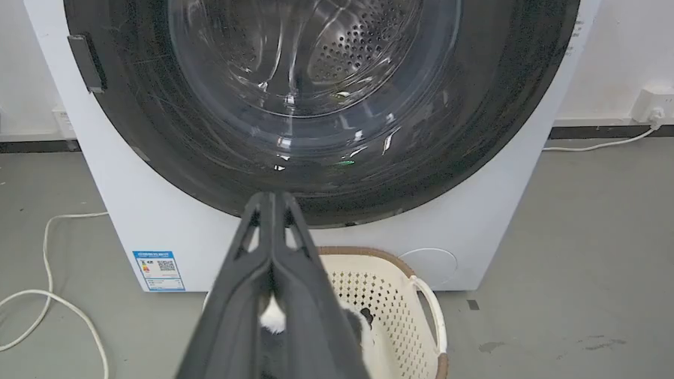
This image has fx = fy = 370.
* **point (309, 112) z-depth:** 49 centimetres
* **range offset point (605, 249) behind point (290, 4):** 43 centimetres
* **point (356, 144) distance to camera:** 48 centimetres
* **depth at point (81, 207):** 85 centimetres
